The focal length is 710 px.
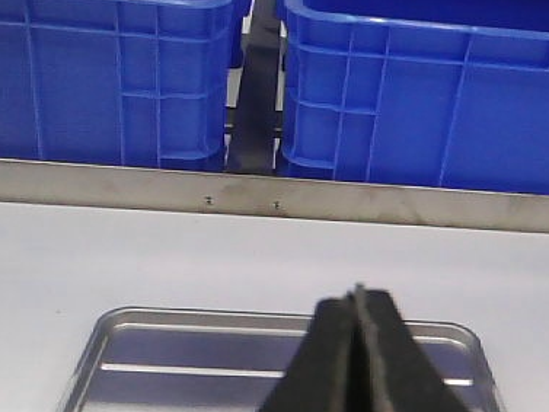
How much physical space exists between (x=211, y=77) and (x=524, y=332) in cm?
28.6

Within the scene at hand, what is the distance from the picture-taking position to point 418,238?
0.56 m

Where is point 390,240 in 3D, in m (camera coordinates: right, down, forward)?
(0.090, 0.027, 0.551)

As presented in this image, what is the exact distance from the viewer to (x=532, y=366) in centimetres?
43.2

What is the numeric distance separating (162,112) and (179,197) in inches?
2.66

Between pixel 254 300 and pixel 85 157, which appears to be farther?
pixel 85 157

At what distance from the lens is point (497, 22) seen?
2.440 feet

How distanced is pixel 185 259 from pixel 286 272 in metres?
0.07

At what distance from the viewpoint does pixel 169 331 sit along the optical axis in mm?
441

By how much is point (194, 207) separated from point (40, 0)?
184 millimetres

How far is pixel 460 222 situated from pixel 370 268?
9.7 centimetres

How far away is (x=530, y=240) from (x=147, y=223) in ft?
0.99

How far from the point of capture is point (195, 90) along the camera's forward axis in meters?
0.53

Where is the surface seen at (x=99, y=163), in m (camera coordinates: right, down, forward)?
(-0.133, -0.033, 0.567)

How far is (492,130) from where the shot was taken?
20.93 inches

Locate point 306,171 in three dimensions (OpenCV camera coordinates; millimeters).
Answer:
(25, -27, 561)

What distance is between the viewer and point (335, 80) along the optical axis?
519mm

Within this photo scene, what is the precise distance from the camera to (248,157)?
591mm

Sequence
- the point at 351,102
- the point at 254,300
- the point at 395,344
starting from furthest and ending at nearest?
the point at 351,102 → the point at 254,300 → the point at 395,344

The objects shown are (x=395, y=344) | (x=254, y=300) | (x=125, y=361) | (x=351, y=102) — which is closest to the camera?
(x=395, y=344)

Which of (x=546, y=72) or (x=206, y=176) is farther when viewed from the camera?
(x=206, y=176)

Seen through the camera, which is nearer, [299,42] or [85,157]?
[299,42]

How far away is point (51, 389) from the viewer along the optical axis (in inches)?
15.99
